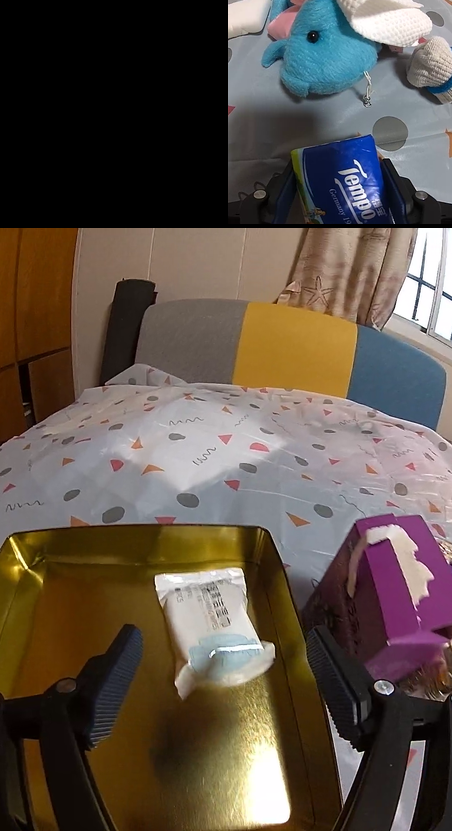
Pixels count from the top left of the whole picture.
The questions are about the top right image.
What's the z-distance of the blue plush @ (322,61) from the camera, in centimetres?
It's 10 centimetres away.
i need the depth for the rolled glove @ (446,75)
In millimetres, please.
The depth is 112 millimetres.
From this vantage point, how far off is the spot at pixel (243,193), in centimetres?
The depth is 11 centimetres.
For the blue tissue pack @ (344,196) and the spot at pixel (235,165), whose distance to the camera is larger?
I think the spot at pixel (235,165).
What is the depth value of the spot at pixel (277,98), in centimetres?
That's 14 centimetres.
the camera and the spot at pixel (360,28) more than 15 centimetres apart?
no
